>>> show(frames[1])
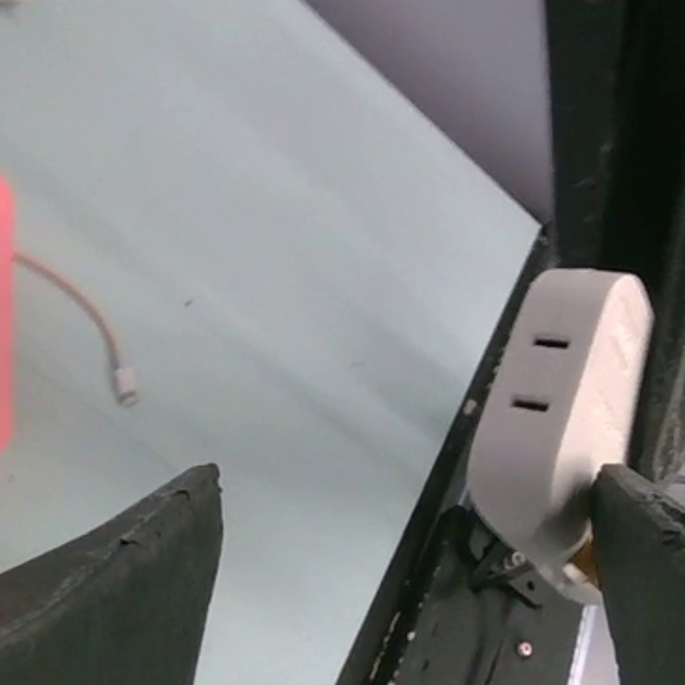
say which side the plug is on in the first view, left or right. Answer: Right.
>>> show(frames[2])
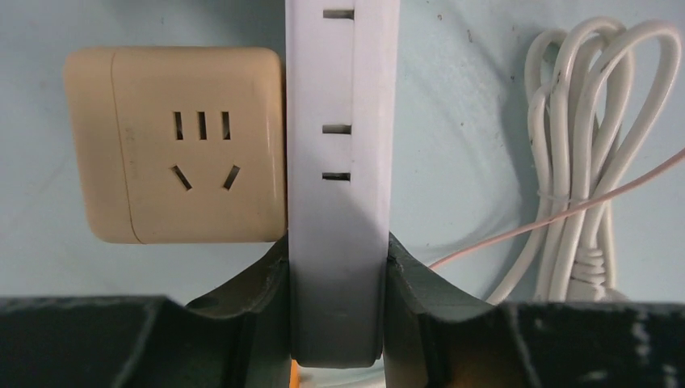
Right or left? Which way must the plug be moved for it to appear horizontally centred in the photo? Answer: Right.
